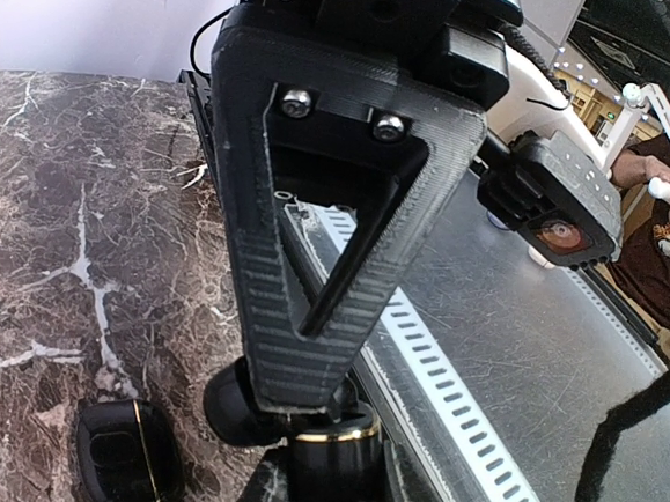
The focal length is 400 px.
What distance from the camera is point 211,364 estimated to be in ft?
0.67

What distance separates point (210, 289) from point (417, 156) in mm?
194

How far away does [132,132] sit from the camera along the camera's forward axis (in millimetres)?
372

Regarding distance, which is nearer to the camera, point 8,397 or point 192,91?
point 8,397

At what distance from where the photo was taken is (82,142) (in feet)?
1.06

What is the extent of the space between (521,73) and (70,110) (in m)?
0.45

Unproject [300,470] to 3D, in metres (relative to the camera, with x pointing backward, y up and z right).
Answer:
(-0.075, -0.046, -0.007)

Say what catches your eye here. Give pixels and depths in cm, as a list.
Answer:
- black charging case (332, 466): 7.4 cm
- slotted white strip (453, 397): 24.8 cm

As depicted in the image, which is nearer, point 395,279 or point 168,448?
point 395,279

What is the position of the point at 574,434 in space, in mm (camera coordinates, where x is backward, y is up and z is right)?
(-254, -146, 192)

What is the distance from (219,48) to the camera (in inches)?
2.96

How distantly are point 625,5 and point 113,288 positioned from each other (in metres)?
5.18

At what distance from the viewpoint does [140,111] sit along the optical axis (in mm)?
416

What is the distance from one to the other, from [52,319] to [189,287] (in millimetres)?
90

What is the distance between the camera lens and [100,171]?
299 mm

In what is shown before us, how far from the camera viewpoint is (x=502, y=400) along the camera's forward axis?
10.26 inches

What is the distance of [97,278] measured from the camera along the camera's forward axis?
0.22 m

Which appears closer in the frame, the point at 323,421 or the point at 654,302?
the point at 323,421
